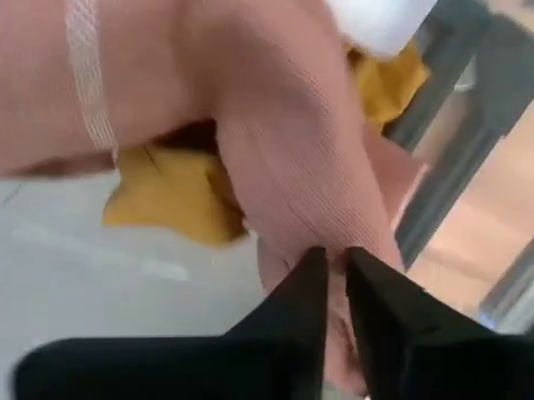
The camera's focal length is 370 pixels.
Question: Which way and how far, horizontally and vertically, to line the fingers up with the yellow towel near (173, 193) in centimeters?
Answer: Move 5.8 centimetres to the left and 1.2 centimetres up to align with the yellow towel near (173, 193).

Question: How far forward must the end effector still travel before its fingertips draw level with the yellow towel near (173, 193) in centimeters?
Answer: Still 2.8 centimetres.

